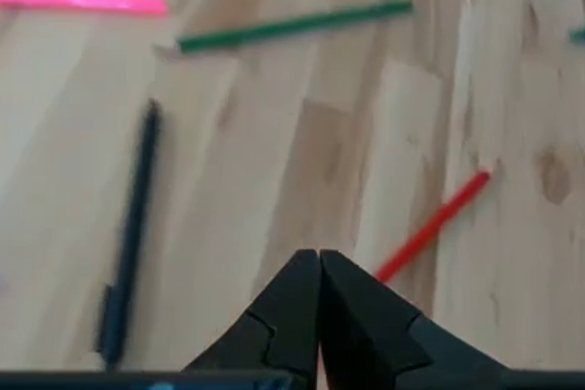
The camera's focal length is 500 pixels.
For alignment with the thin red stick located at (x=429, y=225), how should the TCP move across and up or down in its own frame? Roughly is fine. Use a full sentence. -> To center the thin red stick located at (x=429, y=225) on the tool axis, the gripper moves 7cm right and 5cm down.
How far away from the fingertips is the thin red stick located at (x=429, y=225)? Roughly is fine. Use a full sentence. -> The thin red stick located at (x=429, y=225) lies roughly 17cm from the fingertips.
